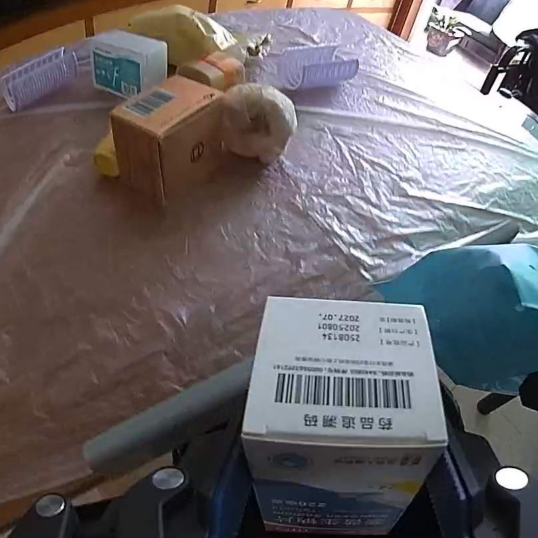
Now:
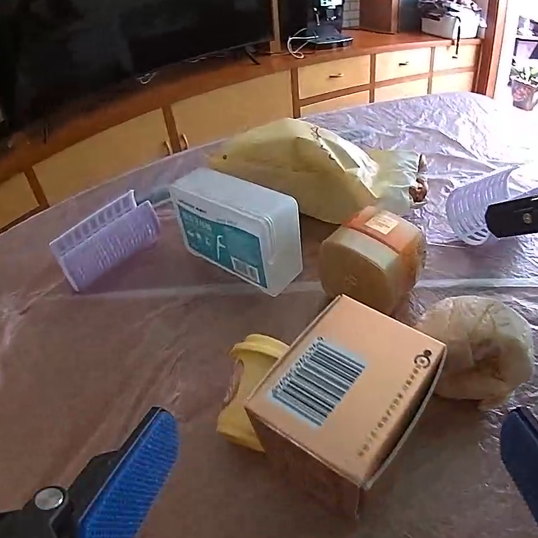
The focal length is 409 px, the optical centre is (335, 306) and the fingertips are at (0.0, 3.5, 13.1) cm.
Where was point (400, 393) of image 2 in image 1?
[190, 106]
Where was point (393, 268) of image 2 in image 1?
[217, 79]
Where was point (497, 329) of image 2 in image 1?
[263, 95]
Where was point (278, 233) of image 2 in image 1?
[153, 62]
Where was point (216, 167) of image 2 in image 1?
[123, 29]
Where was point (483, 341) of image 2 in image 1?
[253, 102]
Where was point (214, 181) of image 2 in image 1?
[120, 35]
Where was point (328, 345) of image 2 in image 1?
[160, 90]
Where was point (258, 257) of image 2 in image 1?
[137, 78]
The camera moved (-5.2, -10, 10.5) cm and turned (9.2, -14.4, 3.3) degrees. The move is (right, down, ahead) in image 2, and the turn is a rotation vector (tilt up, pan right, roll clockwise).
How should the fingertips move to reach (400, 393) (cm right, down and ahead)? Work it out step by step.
Same point in image 1: (190, 106)
Lens distortion: too large to triangulate
Depth by eye ≈ 12.4 cm
Right of the camera = (x − centre x) × depth / focal length = (400 − 335) × 12.4 / 409 = 2.0 cm
Down from the camera = (y − centre y) × depth / focal length = (393 − 306) × 12.4 / 409 = 2.6 cm
From the fingertips = (right, down, depth) − fingertips = (2.0, 2.6, 12.4) − (0.0, 3.5, 13.1) = (2.0, -0.9, -0.7) cm
Would closing now pinch that exact spot? maybe
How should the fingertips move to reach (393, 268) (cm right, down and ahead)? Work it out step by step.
Same point in image 1: (217, 79)
Lens distortion: too large to triangulate
Depth by eye ≈ 18.8 cm
Right of the camera = (x − centre x) × depth / focal length = (393 − 335) × 18.8 / 409 = 2.7 cm
Down from the camera = (y − centre y) × depth / focal length = (268 − 306) × 18.8 / 409 = -1.7 cm
From the fingertips = (right, down, depth) − fingertips = (2.7, -1.7, 18.8) − (0.0, 3.5, 13.1) = (2.7, -5.2, 5.7) cm
Would closing now pinch that exact spot? no
